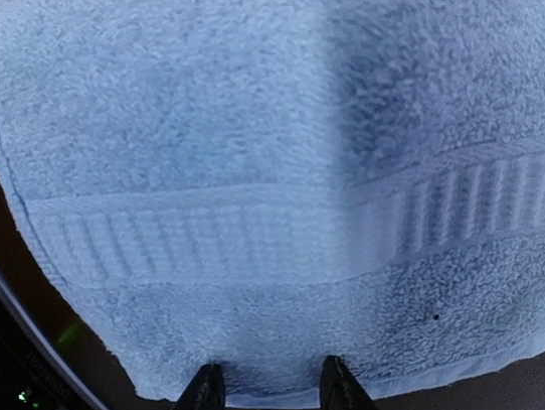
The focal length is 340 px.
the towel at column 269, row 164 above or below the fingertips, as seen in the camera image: above
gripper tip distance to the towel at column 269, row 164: 6.7 centimetres
